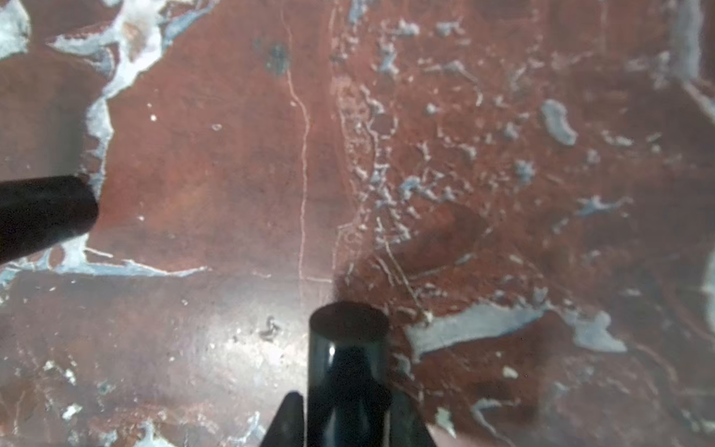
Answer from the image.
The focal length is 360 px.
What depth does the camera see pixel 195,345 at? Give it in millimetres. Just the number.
115
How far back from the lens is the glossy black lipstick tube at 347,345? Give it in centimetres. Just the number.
8.2
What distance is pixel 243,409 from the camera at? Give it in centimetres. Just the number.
11.6
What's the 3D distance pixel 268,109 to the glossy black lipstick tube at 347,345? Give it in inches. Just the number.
2.3
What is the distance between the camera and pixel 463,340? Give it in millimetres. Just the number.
96
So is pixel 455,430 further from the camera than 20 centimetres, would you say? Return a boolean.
False
